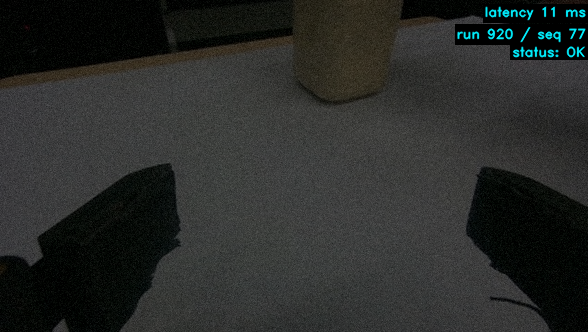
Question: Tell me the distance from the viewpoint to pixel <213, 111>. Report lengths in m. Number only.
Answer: 0.293

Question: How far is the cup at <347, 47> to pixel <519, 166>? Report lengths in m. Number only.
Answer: 0.171

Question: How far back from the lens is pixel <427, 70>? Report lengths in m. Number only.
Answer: 0.384

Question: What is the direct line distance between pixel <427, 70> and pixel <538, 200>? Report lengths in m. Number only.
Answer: 0.359

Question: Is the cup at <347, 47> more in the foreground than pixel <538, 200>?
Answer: no

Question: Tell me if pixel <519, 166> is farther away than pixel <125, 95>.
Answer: no

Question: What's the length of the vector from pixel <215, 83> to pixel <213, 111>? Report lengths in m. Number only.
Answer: 0.063

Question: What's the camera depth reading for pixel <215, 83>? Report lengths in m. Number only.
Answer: 0.341

